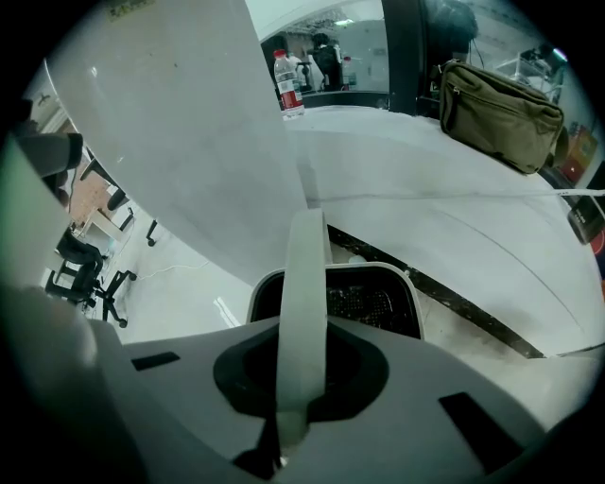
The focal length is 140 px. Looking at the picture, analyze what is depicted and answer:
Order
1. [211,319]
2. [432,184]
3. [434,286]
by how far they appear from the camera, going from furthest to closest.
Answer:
[211,319], [434,286], [432,184]

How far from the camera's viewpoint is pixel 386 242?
0.353m

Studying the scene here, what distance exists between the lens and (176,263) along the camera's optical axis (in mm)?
669

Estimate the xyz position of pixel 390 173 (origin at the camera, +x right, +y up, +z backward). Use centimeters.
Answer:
(15.8, 12.7, -22.1)

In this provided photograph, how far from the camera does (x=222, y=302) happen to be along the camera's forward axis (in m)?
0.477

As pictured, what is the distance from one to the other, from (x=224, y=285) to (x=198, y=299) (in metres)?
0.157

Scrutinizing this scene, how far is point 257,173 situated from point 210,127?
0.370ft

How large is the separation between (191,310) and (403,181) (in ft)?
2.687

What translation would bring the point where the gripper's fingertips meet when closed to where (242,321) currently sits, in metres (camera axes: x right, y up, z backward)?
(-0.201, -0.214, -0.319)

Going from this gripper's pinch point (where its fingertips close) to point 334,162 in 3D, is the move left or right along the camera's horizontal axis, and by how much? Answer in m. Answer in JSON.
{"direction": "right", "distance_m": 0.073}

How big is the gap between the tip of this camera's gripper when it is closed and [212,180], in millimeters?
223

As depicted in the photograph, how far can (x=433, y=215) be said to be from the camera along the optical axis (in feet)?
0.691

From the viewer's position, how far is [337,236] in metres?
0.499

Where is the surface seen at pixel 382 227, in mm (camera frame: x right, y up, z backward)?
(195, 39, -328)

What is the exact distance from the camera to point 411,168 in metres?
0.188

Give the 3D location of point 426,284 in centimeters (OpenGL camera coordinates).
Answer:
(35.9, -12.0, -33.2)

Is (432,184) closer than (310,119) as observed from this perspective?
Yes

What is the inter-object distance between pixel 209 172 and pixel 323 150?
0.231 meters

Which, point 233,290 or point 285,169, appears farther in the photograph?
point 233,290

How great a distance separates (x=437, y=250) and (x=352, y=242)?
25.3 cm

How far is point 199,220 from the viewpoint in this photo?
0.209m

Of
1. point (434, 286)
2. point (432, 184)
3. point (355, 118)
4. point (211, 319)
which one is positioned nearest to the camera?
point (432, 184)

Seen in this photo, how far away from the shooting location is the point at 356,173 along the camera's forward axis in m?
0.271

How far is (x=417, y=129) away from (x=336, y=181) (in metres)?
0.213

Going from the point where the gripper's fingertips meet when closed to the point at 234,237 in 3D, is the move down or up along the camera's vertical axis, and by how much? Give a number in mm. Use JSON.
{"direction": "up", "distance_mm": 64}

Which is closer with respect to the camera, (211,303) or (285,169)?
(285,169)

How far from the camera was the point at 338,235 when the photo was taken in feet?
1.604
